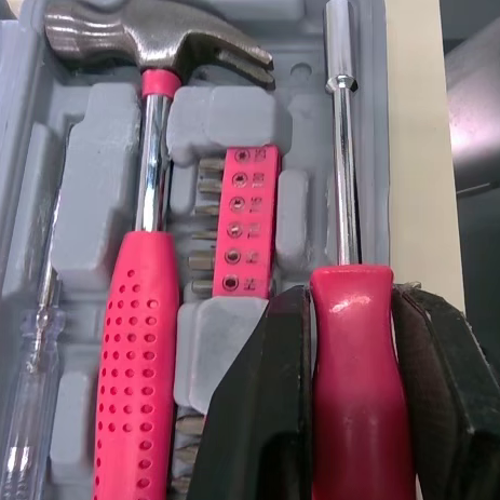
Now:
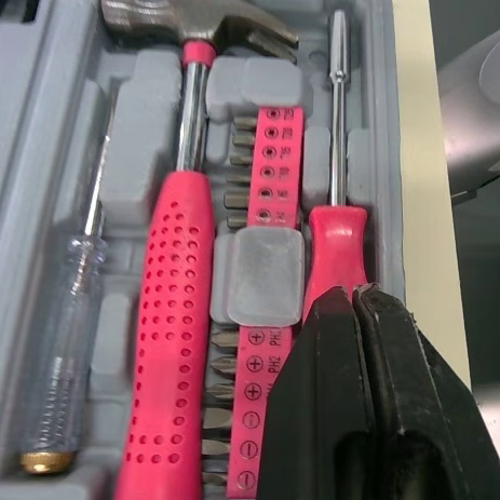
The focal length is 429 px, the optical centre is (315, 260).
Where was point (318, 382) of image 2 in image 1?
on the gripper
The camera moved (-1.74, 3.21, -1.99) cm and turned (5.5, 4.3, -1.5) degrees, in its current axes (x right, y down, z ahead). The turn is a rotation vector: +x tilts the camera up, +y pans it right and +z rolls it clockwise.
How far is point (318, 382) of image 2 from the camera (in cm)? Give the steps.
In image 1: it moves with the camera, so can't triangulate
Estimated depth ≈ 6.2 cm
